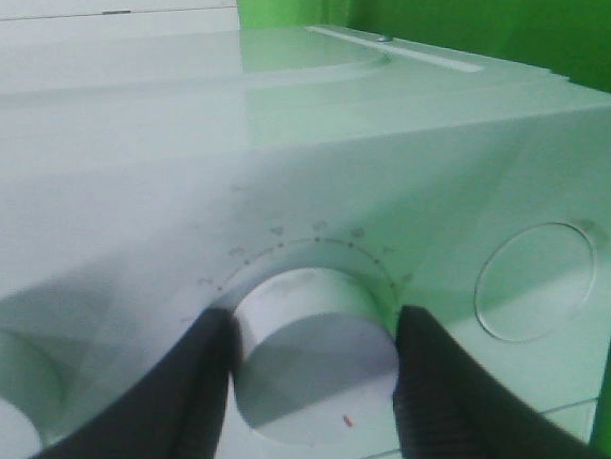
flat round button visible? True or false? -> true
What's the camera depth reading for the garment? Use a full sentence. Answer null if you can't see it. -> null
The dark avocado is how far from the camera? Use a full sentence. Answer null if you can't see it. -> null
